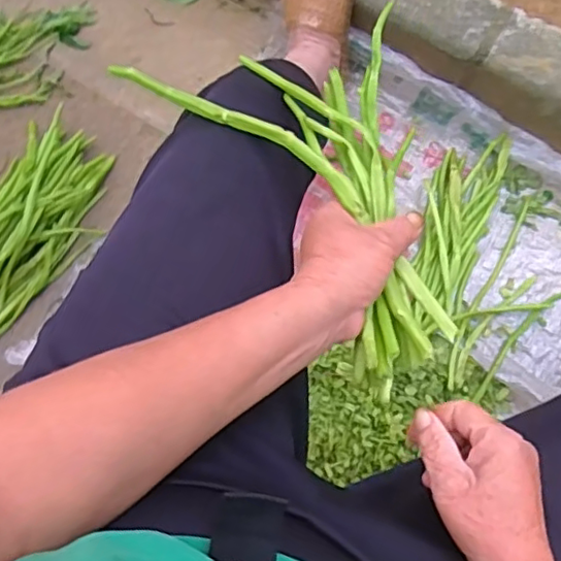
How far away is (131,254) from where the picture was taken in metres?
0.43

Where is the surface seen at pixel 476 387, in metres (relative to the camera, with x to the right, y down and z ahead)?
(0.242, 0.131, 0.783)

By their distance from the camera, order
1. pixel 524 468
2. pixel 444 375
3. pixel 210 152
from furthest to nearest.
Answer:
pixel 444 375 > pixel 210 152 > pixel 524 468

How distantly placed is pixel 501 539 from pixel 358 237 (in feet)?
0.63

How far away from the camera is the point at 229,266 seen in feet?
1.47

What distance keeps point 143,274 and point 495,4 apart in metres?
0.61

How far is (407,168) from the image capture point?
86.1 centimetres

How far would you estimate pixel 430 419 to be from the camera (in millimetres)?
406

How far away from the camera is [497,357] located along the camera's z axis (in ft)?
2.62

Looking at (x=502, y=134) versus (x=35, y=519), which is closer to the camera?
(x=35, y=519)

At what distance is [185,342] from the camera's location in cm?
34.2

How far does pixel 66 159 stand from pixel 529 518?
684 millimetres

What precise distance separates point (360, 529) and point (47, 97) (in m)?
0.73

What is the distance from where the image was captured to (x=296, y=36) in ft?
2.66

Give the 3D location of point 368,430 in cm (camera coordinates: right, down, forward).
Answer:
(10.4, 17.8, 75.3)

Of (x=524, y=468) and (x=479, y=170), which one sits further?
(x=479, y=170)

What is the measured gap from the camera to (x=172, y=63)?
89.7cm

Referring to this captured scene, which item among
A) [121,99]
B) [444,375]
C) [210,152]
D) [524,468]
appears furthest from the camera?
[121,99]

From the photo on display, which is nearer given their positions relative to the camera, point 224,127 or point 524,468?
point 524,468

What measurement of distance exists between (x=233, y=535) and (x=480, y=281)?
61.5 centimetres

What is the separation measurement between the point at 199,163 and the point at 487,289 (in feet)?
1.67

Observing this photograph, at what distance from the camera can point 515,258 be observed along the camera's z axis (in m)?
0.84

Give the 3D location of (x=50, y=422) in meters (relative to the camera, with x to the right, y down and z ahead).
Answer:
(-0.105, 0.065, 0.290)
